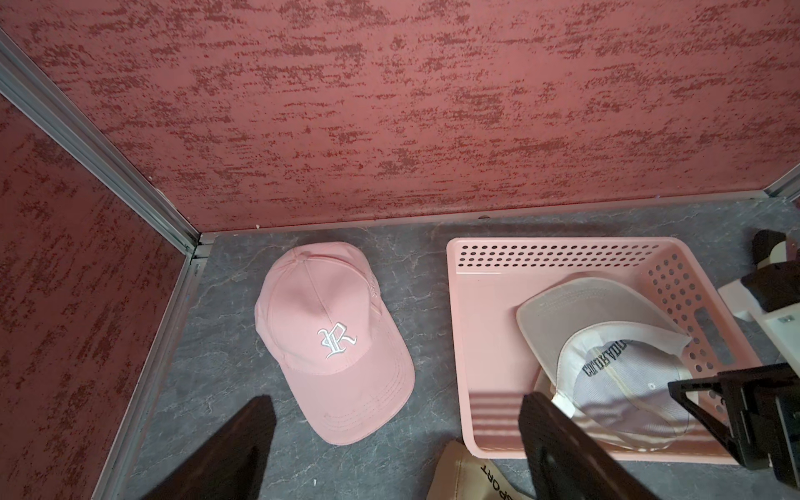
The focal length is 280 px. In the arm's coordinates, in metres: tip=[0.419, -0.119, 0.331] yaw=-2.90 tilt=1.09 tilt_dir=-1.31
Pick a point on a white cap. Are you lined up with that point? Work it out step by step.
White cap: at (606, 344)
Where the gripper would land, going straight down: (404, 448)
Offset right in the picture ≈ 0.292 m
Offset up in the picture ≈ 0.114 m
Picture right, in the arm's axes = (cos(yaw), sin(yaw)) = (cos(-2.90), sin(-2.90)) = (-0.971, -0.239)
Picture up, in the arm's axes = (-sin(yaw), cos(yaw)) = (0.239, -0.971)
Move = offset right × picture right + offset up × picture up = 0.292 × (-0.971, -0.239) + 0.114 × (0.239, -0.971) = (-0.256, -0.180) m
Goal = tip + move = (0.419, -0.119) + (-0.256, -0.180) = (0.163, -0.299) m
Length of the move = √((-0.256)² + (-0.180)²) = 0.313 m
Lined up (within 0.02 m)? 0.313 ≥ 0.02, so no
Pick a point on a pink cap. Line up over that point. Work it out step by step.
Pink cap: at (326, 327)
Where the gripper would land, going straight down: (404, 448)
Offset right in the picture ≈ -0.094 m
Offset up in the picture ≈ 0.113 m
Picture right, in the arm's axes = (cos(yaw), sin(yaw)) = (cos(-2.90), sin(-2.90)) = (-0.971, -0.239)
Picture up, in the arm's axes = (-sin(yaw), cos(yaw)) = (0.239, -0.971)
Move = offset right × picture right + offset up × picture up = -0.094 × (-0.971, -0.239) + 0.113 × (0.239, -0.971) = (0.118, -0.087) m
Goal = tip + move = (0.419, -0.119) + (0.118, -0.087) = (0.537, -0.206) m
Length of the move = √(0.118² + (-0.087)²) = 0.147 m
Already lined up (within 0.02 m)? 0.147 ≥ 0.02, so no
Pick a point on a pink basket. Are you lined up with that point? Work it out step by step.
Pink basket: at (498, 269)
Where the gripper would land, going straight down: (404, 448)
Offset right in the picture ≈ 0.160 m
Offset up in the picture ≈ 0.230 m
Picture right, in the arm's axes = (cos(yaw), sin(yaw)) = (cos(-2.90), sin(-2.90)) = (-0.971, -0.239)
Picture up, in the arm's axes = (-sin(yaw), cos(yaw)) = (0.239, -0.971)
Move = offset right × picture right + offset up × picture up = 0.160 × (-0.971, -0.239) + 0.230 × (0.239, -0.971) = (-0.100, -0.262) m
Goal = tip + move = (0.419, -0.119) + (-0.100, -0.262) = (0.319, -0.381) m
Length of the move = √((-0.100)² + (-0.262)²) = 0.280 m
Lined up (within 0.02 m)? 0.280 ≥ 0.02, so no
